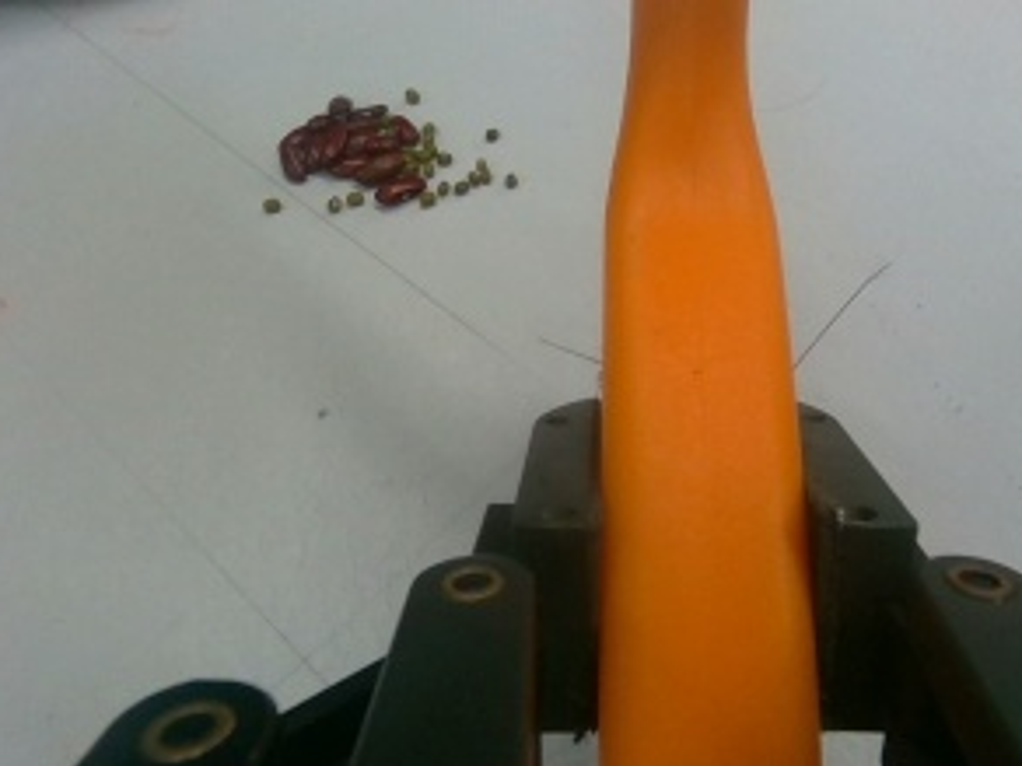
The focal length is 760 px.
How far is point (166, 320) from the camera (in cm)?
22.4
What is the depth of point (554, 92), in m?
0.28
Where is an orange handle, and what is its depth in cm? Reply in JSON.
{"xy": [708, 610], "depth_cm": 7.8}
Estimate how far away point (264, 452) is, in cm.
20.2
